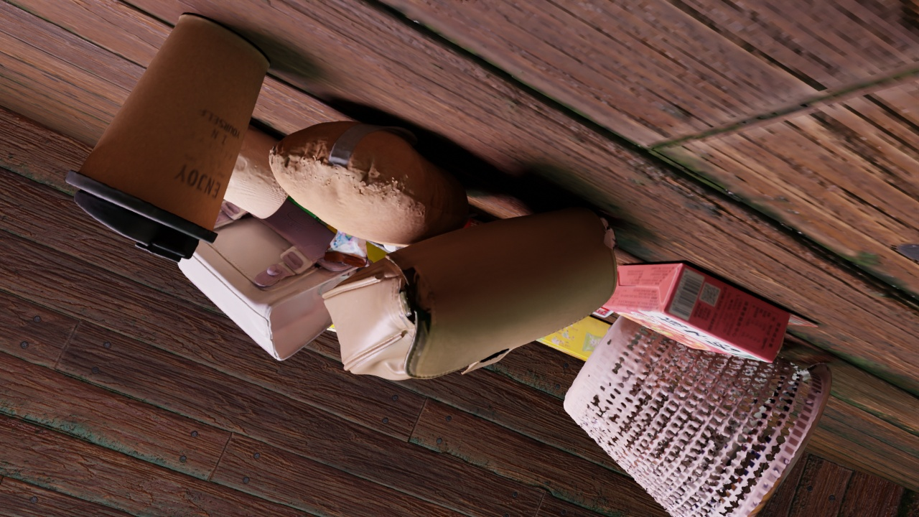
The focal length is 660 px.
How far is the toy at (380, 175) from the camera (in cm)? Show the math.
Edge pixels: (269, 166), (467, 199)
Physical span across the view ~ 16.5 cm
Apparent span = sqrt((467 - 269)**2 + (199 - 166)**2) = 201 px
Distance = focal length * physical span / apparent span = 660 * 16.5 / 201 = 54.2 cm
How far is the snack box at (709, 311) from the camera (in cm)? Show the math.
Edge pixels: (616, 273), (781, 348)
Physical span across the view ~ 15.1 cm
Apparent span = sqrt((781 - 616)**2 + (348 - 273)**2) = 181 px
Distance = focal length * physical span / apparent span = 660 * 15.1 / 181 = 55.1 cm
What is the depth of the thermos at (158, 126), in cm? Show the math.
Edge pixels: (257, 48), (122, 235)
Physical span across the view ~ 14.8 cm
Apparent span = sqrt((257 - 122)**2 + (235 - 48)**2) = 231 px
Distance = focal length * physical span / apparent span = 660 * 14.8 / 231 = 42.3 cm
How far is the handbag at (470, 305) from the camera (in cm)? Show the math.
Edge pixels: (338, 341), (614, 253)
Physical span across the view ~ 21.1 cm
Apparent span = sqrt((614 - 338)**2 + (341 - 253)**2) = 290 px
Distance = focal length * physical span / apparent span = 660 * 21.1 / 290 = 48.0 cm
